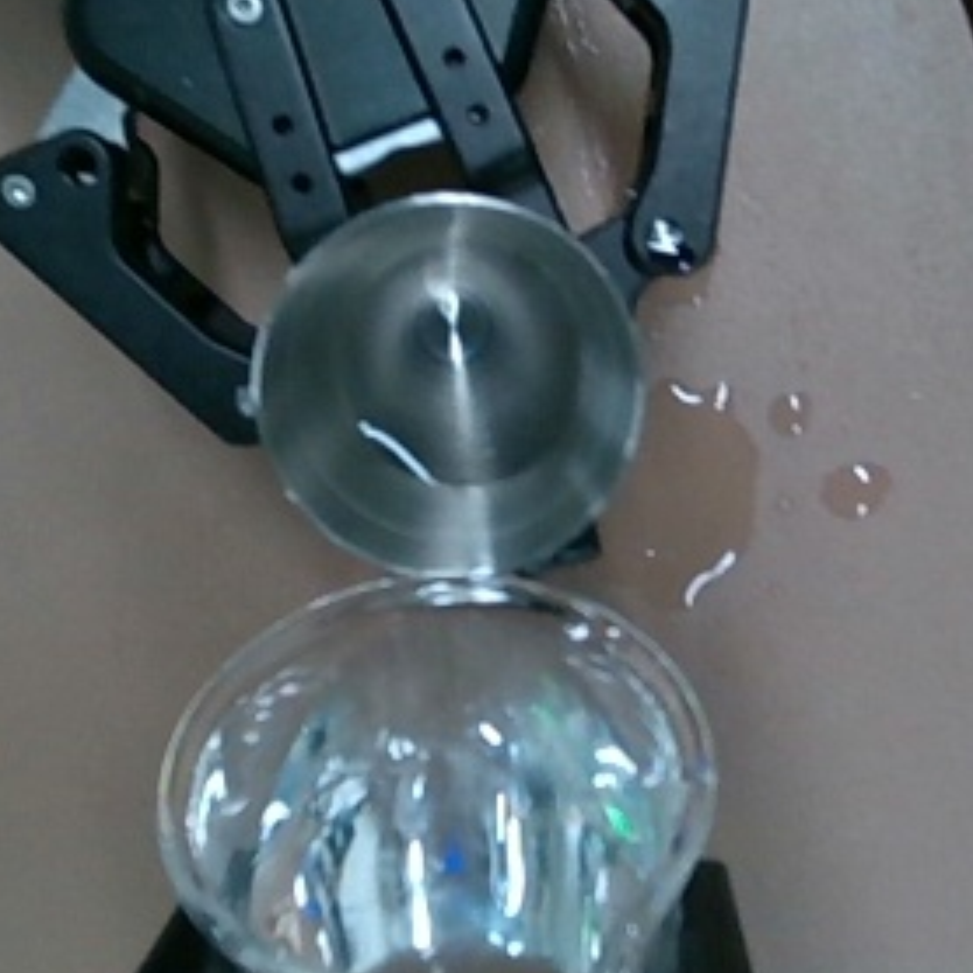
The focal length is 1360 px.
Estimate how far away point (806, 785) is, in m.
0.300
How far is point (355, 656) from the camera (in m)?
0.158
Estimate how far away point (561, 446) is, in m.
0.166
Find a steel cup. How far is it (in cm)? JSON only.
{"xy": [449, 372], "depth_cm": 16.1}
